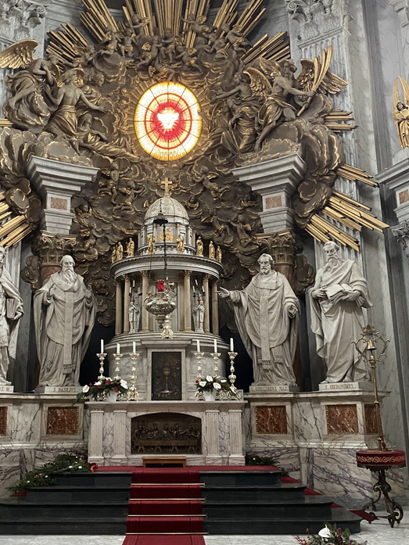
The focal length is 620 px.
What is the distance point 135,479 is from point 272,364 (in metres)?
3.96

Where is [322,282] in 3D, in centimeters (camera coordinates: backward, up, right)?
(-1148, -19, 216)

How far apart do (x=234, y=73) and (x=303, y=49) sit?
1662 mm

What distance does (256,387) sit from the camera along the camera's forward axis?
1181cm

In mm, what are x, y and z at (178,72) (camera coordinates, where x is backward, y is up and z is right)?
(-15001, 4873, -633)

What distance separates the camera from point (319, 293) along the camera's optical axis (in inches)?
448

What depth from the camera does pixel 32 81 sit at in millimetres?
13139

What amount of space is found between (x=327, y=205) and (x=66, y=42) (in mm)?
7434

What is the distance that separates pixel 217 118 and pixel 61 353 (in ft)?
21.8

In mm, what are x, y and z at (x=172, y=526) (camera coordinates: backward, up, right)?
(-7449, -3061, -390)

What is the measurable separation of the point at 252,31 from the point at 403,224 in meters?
6.98

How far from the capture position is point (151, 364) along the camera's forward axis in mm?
11408

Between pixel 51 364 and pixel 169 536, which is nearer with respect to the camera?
pixel 169 536

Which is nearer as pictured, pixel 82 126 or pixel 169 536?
pixel 169 536

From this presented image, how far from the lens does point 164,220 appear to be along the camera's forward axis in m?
11.6

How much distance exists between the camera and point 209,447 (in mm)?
10362

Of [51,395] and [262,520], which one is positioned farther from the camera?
[51,395]

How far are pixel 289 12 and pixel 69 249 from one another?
24.6ft

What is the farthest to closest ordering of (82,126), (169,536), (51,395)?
(82,126) → (51,395) → (169,536)

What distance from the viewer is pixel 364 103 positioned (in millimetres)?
13204

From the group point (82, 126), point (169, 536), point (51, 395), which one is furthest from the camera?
point (82, 126)

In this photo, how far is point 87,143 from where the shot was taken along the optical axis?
547 inches

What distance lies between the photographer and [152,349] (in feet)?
37.8
